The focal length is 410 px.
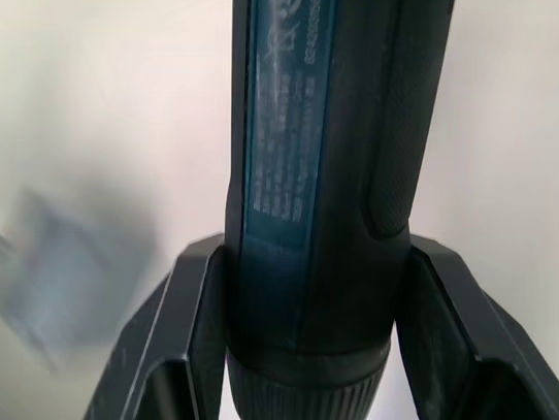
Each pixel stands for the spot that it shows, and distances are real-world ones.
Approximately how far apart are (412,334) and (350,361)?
14mm

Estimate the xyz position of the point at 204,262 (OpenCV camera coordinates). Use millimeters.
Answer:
(-14, 10, 75)

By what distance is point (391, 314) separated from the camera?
8.1cm

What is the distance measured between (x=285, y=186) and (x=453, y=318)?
34 mm

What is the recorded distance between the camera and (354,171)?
0.208 feet

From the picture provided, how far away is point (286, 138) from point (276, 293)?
0.028m

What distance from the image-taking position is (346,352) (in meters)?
0.077

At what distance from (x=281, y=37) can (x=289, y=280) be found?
0.129ft

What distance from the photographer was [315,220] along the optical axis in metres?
0.066

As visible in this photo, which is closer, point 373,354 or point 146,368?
point 146,368

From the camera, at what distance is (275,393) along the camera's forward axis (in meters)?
0.082

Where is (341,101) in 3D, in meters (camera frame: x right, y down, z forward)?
(0.009, -0.016, 0.060)

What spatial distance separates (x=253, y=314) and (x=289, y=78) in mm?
43

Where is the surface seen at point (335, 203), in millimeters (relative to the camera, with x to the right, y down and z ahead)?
(9, -1, 65)

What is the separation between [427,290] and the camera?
0.072m

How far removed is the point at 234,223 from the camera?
2.94 inches

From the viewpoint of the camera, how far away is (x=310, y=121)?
62 millimetres

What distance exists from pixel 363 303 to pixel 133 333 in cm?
4.0

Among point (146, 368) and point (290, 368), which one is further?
point (290, 368)

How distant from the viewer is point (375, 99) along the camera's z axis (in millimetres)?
61

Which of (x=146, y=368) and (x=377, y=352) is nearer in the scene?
(x=146, y=368)
